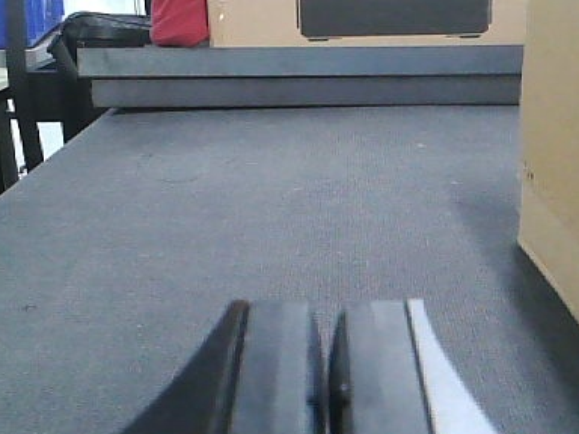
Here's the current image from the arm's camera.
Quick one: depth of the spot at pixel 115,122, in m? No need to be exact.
0.92 m
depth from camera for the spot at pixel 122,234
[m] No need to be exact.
0.60 m
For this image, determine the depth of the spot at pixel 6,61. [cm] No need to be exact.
137 cm
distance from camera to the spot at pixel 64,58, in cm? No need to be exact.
136 cm
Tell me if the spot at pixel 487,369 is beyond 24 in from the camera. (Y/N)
N
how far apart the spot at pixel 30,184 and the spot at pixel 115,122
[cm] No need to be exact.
22 cm
